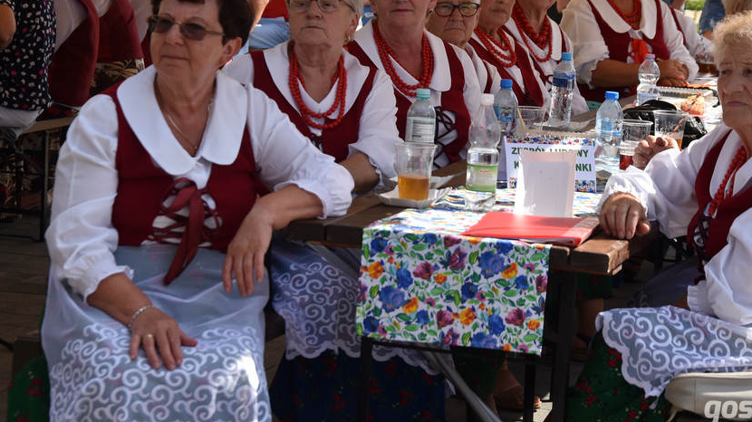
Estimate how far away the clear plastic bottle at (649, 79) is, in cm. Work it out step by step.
Endpoints: (649, 53), (647, 101)
Physical size ≈ 24.8 cm
Apparent size = √((649 - 647)² + (101 - 53)²) = 48 px
Focal length ≈ 1080 px
Depth = focal length × physical size / apparent size = 1080 × 24.8 / 48 = 558.0 cm
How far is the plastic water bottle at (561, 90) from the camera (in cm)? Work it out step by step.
Endpoints: (567, 52), (558, 128)
Physical size ≈ 33.0 cm
Apparent size = √((567 - 558)² + (128 - 52)²) = 77 px
Depth = focal length × physical size / apparent size = 1080 × 33.0 / 77 = 462.9 cm
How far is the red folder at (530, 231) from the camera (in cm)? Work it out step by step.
Endpoints: (472, 225), (593, 233)
Physical size ≈ 31.7 cm
Apparent size = √((593 - 472)² + (233 - 225)²) = 121 px
Depth = focal length × physical size / apparent size = 1080 × 31.7 / 121 = 282.9 cm
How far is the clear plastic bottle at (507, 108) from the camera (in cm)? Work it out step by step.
Endpoints: (500, 81), (513, 135)
Physical size ≈ 20.4 cm
Apparent size = √((513 - 500)² + (135 - 81)²) = 56 px
Depth = focal length × physical size / apparent size = 1080 × 20.4 / 56 = 393.4 cm
